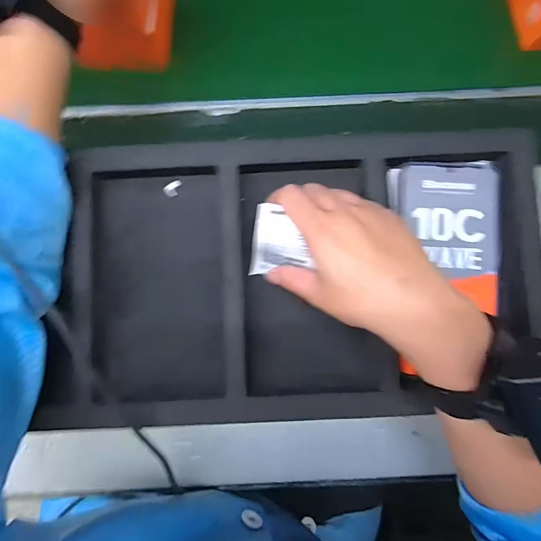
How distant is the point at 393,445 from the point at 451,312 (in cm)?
21.5

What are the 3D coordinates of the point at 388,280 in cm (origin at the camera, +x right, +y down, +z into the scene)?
(7.2, 0.6, 23.5)

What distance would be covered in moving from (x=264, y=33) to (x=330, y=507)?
79.0 centimetres

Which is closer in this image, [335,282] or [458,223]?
[335,282]

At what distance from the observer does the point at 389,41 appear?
2.151 ft

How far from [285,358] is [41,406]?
0.186 metres

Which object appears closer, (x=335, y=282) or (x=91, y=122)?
(x=335, y=282)

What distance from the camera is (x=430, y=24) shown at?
0.614m

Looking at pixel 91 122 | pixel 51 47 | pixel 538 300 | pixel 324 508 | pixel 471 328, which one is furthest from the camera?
pixel 324 508

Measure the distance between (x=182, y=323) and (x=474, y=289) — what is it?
9.36 inches

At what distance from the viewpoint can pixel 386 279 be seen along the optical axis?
0.772ft

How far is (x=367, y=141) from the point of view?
0.320 metres

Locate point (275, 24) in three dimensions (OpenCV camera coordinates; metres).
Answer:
(0.008, -0.458, 0.710)

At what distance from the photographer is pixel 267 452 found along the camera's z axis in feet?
1.201

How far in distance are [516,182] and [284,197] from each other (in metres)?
0.191

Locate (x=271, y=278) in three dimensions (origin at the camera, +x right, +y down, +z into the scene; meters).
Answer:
(0.000, 0.006, 0.300)

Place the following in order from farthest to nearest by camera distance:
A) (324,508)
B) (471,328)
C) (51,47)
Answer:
(324,508) → (51,47) → (471,328)

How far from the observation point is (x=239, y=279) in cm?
29.7

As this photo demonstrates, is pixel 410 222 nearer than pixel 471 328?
No

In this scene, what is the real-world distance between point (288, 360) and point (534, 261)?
0.674 ft

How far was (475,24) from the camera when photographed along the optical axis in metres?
0.571

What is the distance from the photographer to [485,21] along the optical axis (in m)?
0.560

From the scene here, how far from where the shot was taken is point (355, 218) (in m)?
0.254
